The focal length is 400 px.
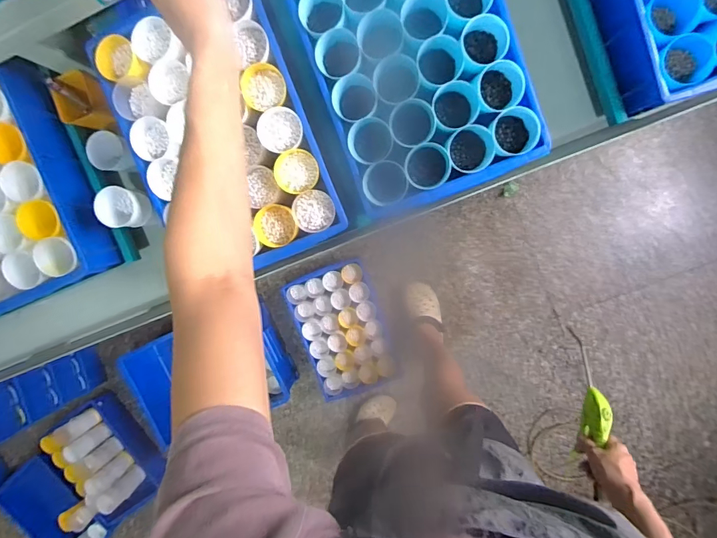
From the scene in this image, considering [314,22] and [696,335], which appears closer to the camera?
[314,22]

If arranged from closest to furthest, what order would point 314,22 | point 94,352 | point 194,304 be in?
point 194,304
point 314,22
point 94,352

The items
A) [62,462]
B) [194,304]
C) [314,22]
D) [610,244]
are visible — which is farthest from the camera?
[62,462]

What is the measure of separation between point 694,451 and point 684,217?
0.727 m

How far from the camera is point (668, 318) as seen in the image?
122.2 centimetres

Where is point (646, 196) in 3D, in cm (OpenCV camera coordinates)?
(85.6, -21.5, 120.0)

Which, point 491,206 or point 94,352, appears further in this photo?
point 94,352

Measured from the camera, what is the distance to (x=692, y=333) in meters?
1.214

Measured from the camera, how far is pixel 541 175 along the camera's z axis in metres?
1.208

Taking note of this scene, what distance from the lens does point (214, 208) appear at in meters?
0.350

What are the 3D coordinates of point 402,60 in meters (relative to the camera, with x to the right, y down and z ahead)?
(0.061, -0.286, 0.555)

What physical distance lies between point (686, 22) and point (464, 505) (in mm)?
650

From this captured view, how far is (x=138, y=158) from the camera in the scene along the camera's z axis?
60.4cm

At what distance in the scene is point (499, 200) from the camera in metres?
1.235

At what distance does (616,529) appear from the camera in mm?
282

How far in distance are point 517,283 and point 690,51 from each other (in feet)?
2.599

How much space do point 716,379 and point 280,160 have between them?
1444 millimetres

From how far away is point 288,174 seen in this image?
0.605 meters

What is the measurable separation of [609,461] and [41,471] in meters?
1.721

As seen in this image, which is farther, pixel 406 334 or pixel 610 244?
pixel 406 334

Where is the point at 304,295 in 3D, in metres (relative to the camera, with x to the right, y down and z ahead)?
(-0.170, 0.082, 1.264)

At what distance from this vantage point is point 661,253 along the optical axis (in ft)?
3.977

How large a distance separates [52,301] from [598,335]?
170.2 centimetres
